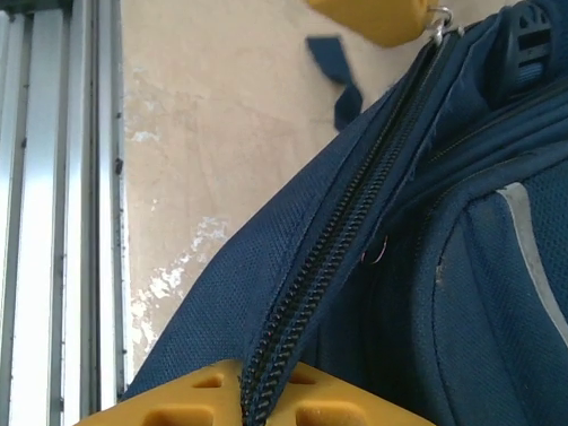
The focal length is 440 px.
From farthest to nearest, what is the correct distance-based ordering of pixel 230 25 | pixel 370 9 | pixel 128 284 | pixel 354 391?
pixel 230 25 → pixel 128 284 → pixel 370 9 → pixel 354 391

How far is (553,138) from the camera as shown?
147mm

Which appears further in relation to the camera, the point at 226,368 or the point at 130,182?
the point at 130,182

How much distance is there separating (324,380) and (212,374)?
0.021 m

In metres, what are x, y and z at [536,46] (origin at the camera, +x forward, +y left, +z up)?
(0.152, -0.084, 0.055)

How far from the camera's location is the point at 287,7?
0.332 metres

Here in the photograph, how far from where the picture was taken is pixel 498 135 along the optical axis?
148 mm

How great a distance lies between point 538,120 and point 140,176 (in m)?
0.223

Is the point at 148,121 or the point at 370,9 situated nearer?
the point at 370,9

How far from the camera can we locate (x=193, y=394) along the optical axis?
7.3 cm

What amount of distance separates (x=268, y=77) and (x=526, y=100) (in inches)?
7.52

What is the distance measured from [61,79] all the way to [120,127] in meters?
0.064

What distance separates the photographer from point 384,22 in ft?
0.440

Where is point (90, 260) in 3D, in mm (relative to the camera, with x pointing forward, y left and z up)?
(266, 120, -29)

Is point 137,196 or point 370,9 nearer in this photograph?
point 370,9

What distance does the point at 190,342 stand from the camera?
0.101 m

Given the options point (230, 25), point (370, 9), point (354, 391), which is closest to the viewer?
point (354, 391)

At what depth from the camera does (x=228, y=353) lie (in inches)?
3.74

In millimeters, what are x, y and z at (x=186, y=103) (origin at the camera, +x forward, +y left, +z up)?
(303, 68, 76)

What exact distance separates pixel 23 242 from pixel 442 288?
25.1 cm

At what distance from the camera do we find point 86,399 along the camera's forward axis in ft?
0.780

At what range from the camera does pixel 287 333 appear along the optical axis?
7.6cm

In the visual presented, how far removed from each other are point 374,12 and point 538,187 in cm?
7.1
